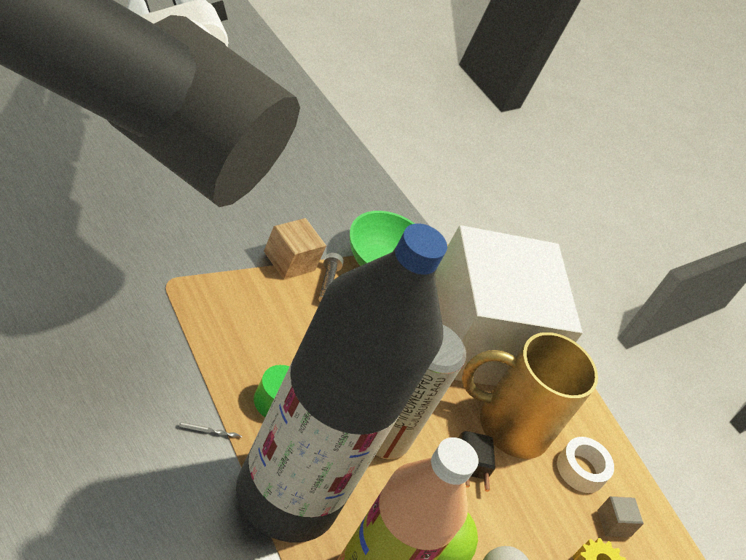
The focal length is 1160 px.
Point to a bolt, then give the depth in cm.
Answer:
(331, 267), 112.8 cm

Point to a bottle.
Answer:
(417,507)

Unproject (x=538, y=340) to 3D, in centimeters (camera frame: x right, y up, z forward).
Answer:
(15.0, -5.4, 104.7)

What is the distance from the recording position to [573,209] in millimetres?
2852

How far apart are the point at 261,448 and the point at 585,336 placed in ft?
5.776

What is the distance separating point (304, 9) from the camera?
119.33 inches

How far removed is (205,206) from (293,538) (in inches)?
14.63

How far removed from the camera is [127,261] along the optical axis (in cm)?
106.5

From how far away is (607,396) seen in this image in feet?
8.058

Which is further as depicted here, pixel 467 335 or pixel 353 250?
pixel 353 250

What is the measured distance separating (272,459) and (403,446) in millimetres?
163

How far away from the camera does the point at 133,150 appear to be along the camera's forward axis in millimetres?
1165

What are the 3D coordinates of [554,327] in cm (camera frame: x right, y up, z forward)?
(16.6, -4.3, 105.9)

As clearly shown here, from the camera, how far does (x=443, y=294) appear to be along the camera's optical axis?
1121mm

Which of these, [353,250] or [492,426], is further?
[353,250]

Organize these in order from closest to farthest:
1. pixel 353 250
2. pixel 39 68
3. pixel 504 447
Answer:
1. pixel 39 68
2. pixel 504 447
3. pixel 353 250

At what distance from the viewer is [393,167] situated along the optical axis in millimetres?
2722

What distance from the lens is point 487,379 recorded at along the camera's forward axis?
43.61 inches

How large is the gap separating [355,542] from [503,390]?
0.769 feet
